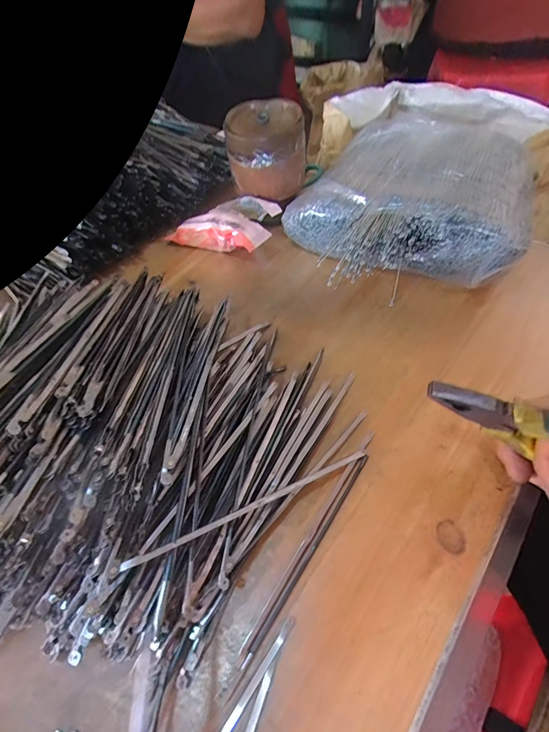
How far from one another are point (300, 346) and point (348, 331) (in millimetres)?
49

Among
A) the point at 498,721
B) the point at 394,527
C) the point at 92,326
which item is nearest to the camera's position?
the point at 394,527

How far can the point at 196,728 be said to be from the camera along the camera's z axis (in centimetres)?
19.8

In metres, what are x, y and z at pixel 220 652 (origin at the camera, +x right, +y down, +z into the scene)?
(-0.032, 0.171, 0.216)

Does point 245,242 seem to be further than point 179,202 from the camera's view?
No

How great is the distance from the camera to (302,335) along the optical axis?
0.350 meters

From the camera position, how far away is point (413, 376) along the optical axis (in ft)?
1.016

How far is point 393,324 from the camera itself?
34.4 cm

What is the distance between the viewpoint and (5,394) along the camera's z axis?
0.703 feet

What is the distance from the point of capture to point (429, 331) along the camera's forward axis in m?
0.338

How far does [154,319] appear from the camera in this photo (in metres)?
0.301

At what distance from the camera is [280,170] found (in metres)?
0.388

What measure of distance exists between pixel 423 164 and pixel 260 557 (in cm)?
40.5

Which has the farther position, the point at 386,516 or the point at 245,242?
the point at 245,242

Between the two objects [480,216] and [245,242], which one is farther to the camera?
[245,242]

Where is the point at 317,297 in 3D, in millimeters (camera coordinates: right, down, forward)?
(45, -72, 377)

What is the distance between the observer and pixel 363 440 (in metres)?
0.282

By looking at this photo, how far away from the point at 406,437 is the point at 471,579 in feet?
0.321

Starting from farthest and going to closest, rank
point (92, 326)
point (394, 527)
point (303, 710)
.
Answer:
point (92, 326), point (394, 527), point (303, 710)

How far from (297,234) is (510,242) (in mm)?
200

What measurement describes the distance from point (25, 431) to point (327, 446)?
195 millimetres

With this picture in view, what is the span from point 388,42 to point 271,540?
2548 millimetres

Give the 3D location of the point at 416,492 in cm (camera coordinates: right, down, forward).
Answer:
(10.2, 9.1, 25.9)
